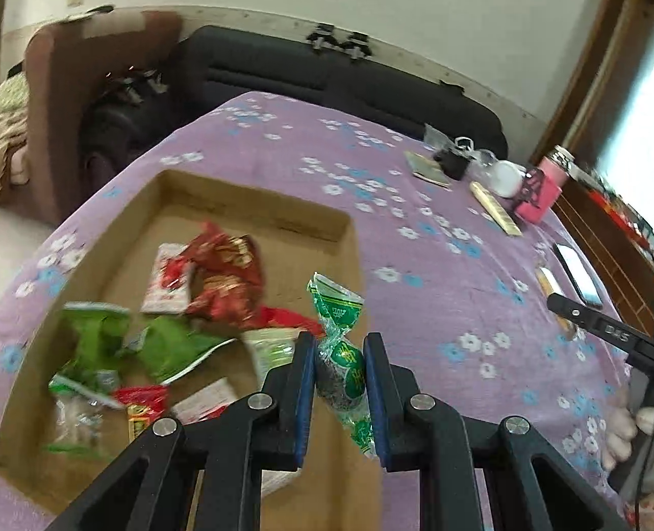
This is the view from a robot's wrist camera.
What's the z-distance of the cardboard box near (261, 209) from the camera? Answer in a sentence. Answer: The cardboard box near (261, 209) sits about 30.5 centimetres away.
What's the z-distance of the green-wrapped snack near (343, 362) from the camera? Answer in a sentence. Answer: The green-wrapped snack near (343, 362) sits about 10.6 centimetres away.
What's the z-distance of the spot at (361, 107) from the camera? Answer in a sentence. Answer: The spot at (361, 107) sits about 137.6 centimetres away.
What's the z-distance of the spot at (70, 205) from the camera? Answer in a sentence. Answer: The spot at (70, 205) sits about 103.4 centimetres away.
